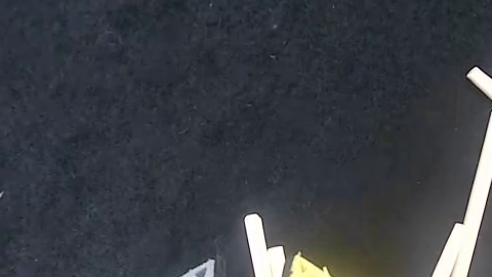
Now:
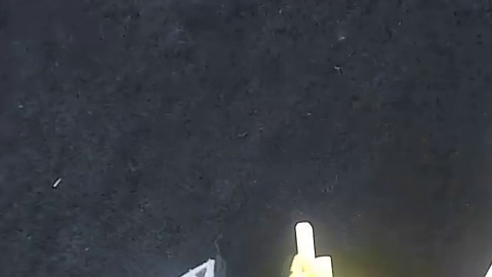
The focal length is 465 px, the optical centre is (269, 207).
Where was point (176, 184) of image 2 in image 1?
[120, 187]
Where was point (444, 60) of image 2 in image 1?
[381, 39]
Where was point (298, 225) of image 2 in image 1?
[247, 217]
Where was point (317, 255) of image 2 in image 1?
[269, 246]
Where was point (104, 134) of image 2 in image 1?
[42, 144]
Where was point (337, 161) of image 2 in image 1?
[282, 150]
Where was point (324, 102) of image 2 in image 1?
[263, 91]
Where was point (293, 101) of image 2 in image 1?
[232, 93]
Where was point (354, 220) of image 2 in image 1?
[304, 207]
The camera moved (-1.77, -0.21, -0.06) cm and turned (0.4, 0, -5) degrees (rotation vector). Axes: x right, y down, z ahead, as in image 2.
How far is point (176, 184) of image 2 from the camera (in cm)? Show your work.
Match in image 1: (120, 187)
Lens distortion: small
With the camera's turn undone = (120, 187) rotated by (-0.4, 0, 5) degrees = (122, 177)
Shift in x = 122 − 176 = -54 px
Pixels from centre = 122 − 269 = -147 px
Depth = (focal length × move right − pixels from centre × move ahead) / shift = (465 × (-1.77) − (-147) × (-0.06)) / (-54) = (-823.05 − 8.82) / (-54) = -831.87 / (-54) = 15.4 cm
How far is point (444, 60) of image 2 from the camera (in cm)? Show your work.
Match in image 1: (381, 39)
Lens distortion: small
With the camera's turn undone = (381, 39) rotated by (-0.4, 0, 5) degrees = (395, 53)
Shift in x = 395 − 444 = -49 px
Pixels from centre = 395 − 269 = 126 px
Depth = (focal length × move right − pixels from centre × move ahead) / shift = (465 × (-1.77) − 126 × (-0.06)) / (-49) = (-823.05 − (-7.56)) / (-49) = -815.49 / (-49) = 16.6 cm
